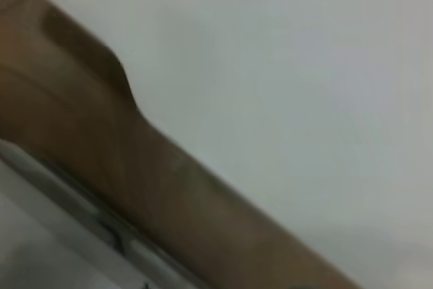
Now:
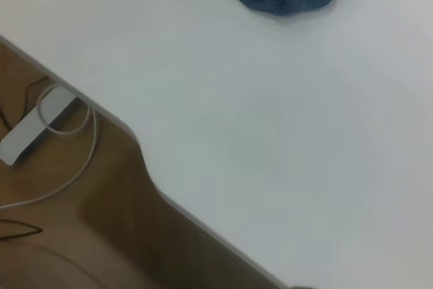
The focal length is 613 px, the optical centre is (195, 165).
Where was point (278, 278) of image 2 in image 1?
[262, 206]
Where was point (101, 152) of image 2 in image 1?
out of view
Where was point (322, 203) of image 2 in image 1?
[307, 134]
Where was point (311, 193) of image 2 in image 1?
[297, 123]
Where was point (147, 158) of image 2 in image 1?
[133, 83]
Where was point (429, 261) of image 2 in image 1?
[402, 192]
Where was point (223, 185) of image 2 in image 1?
[211, 114]
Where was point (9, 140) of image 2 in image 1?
out of view
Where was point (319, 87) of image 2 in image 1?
[311, 4]
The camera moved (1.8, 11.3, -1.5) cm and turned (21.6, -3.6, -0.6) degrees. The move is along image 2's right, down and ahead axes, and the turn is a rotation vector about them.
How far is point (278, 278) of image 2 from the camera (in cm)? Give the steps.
Match in image 1: (262, 206)
Lens distortion: small
Without the rotation = (262, 206) rotated by (-21.6, 3.6, 0.6) degrees = (309, 459)
Disparity in y = 459 - 278 = 181 px
Pixels from centre = 459 - 165 = 294 px
Depth = (focal length · move down - pixels from centre · move ahead) / disparity = (613 · 11.3 - 294 · (-1.5)) / 181 = (6926.9 - (-441)) / 181 = 7367.9 / 181 = 40.7 cm
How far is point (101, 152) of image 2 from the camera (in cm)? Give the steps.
Match in image 1: out of view, so can't triangulate
Depth ≈ 154.7 cm
